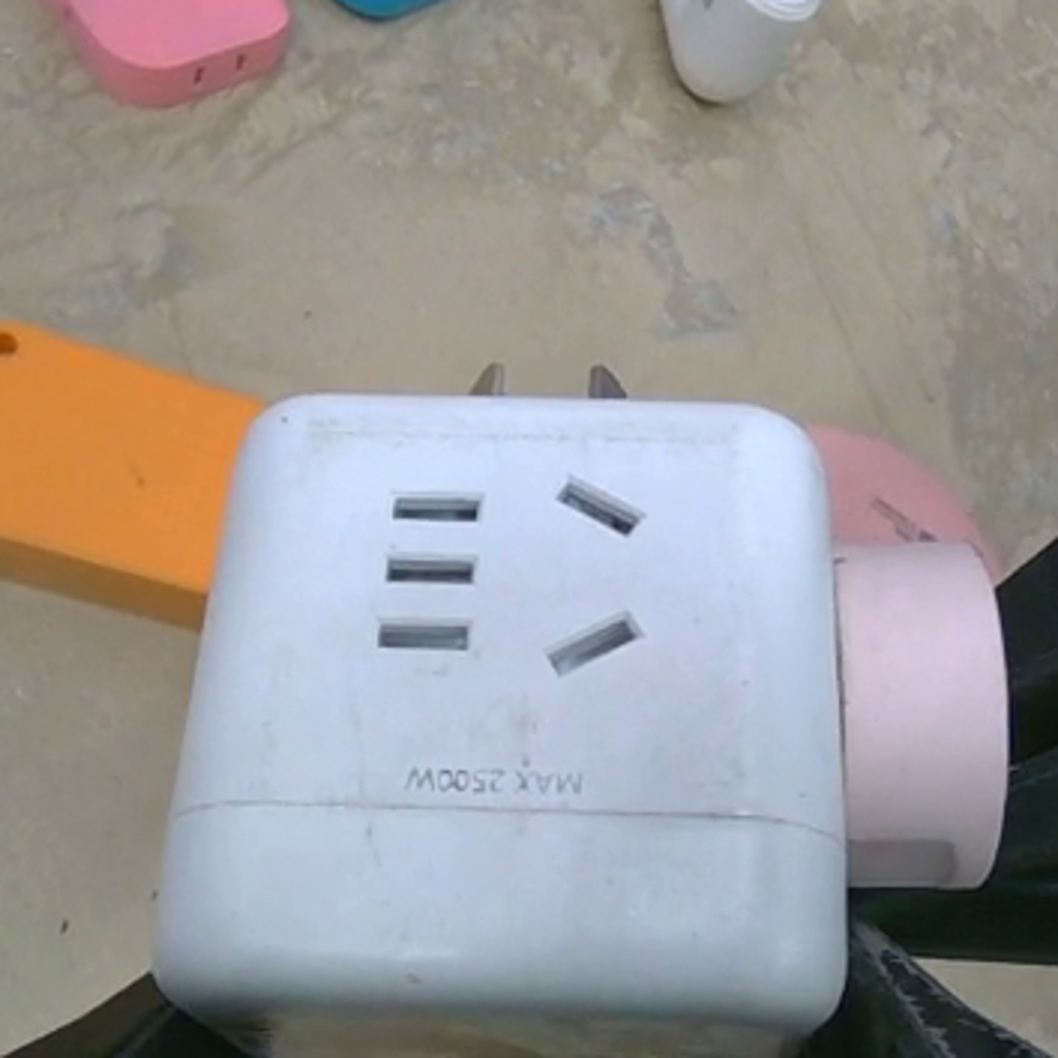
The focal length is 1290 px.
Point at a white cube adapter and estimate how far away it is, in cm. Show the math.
Pixel: (514, 840)
Endpoints: (188, 738), (844, 769)
Apparent size = √((844 − 188)² + (769 − 738)²) = 657 px
True size ≈ 5.4 cm
Distance = focal length × true size ÷ apparent size = 1290 × 5.4 ÷ 657 = 10.6 cm
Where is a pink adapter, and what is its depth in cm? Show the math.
Pixel: (178, 46)
Endpoints: (76, 46), (283, 46)
Apparent size = 283 − 76 = 207 px
True size ≈ 5.3 cm
Distance = focal length × true size ÷ apparent size = 1290 × 5.3 ÷ 207 = 33.0 cm
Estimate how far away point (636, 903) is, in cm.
9.9
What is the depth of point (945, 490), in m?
0.410
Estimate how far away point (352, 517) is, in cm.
11.2
